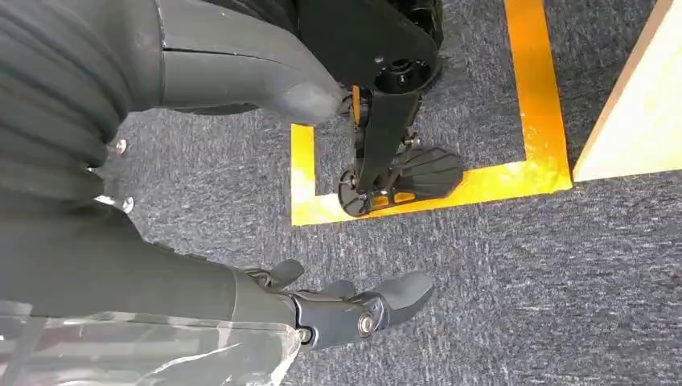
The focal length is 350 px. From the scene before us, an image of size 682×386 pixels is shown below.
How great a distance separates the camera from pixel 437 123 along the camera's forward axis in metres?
0.68

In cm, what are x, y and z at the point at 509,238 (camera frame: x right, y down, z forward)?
(28.4, 7.3, 58.6)

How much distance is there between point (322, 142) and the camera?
795mm

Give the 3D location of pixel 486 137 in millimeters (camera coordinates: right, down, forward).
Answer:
(266, -107, 638)

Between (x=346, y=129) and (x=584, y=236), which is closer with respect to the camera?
(x=584, y=236)

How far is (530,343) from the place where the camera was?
1.786 ft

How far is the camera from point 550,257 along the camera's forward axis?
554 mm

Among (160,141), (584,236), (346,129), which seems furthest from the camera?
(160,141)

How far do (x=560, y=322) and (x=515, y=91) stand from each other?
0.40 metres

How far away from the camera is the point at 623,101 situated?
320 millimetres

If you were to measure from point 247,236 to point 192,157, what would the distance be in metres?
0.32

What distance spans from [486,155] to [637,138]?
24.4cm

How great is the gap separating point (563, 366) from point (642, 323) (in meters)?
0.12

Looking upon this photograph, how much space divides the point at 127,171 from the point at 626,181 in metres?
1.26

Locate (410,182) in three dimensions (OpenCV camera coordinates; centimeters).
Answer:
(13.1, -2.4, 66.5)

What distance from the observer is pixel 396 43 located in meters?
0.26

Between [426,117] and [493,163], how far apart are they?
161 millimetres

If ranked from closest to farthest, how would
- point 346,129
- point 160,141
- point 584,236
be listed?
point 584,236 → point 346,129 → point 160,141

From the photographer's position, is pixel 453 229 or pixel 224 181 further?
pixel 224 181

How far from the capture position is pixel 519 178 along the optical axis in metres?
0.60

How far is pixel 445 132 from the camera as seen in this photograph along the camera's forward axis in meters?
0.67

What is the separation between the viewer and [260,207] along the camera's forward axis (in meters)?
0.84
